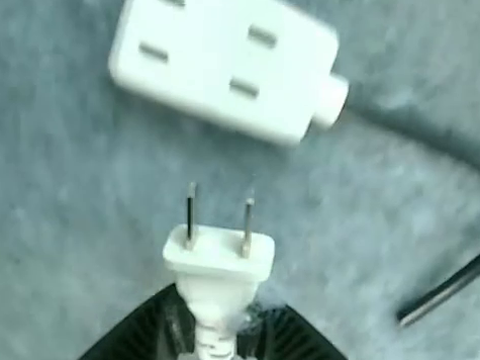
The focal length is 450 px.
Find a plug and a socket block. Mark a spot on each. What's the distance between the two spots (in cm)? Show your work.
Plug: at (217, 260), depth ≈ 9.7 cm
Socket block: at (226, 57), depth ≈ 10.4 cm
Offset across the image ≈ 4.6 cm
Depth offset = 10.4 − 9.7 = 0.7 cm
Distance = √(offset across the image² + depth offset²) = √(4.6² + 0.7²) = 4.7 cm
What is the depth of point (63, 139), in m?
0.126
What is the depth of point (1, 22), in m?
0.119
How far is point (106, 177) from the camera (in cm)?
12.9
